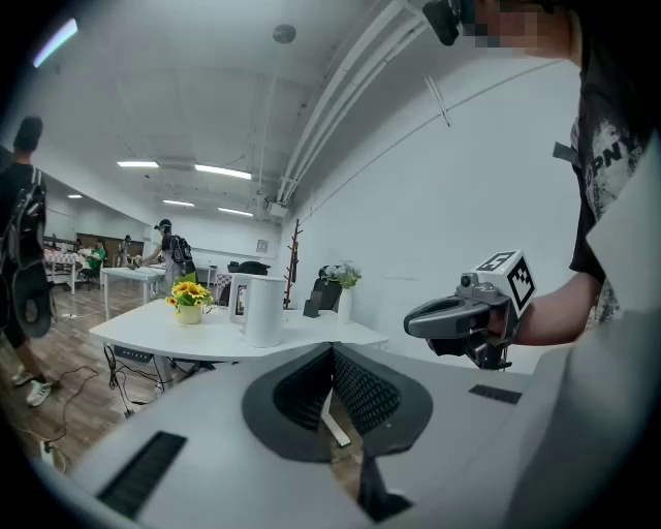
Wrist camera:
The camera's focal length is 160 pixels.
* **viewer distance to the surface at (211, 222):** 491 centimetres
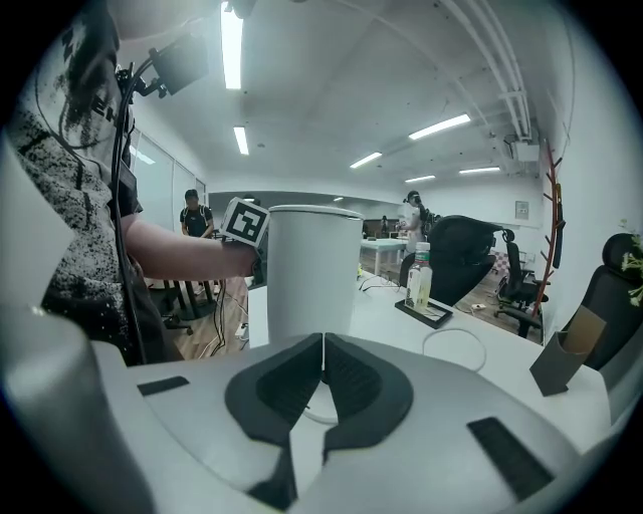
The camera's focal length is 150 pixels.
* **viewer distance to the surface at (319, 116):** 247 centimetres
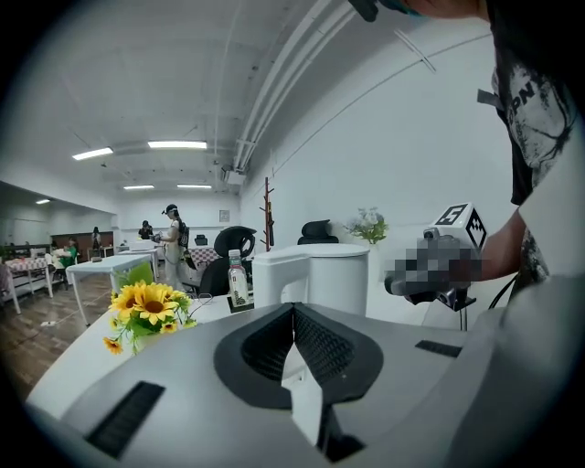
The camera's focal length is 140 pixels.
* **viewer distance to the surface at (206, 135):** 261 centimetres
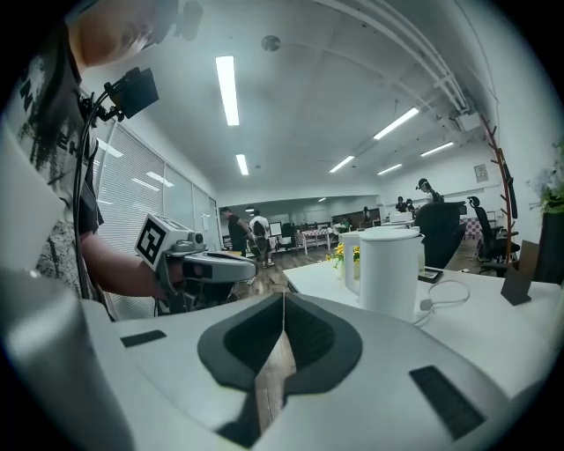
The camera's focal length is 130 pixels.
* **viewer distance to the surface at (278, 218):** 509 centimetres
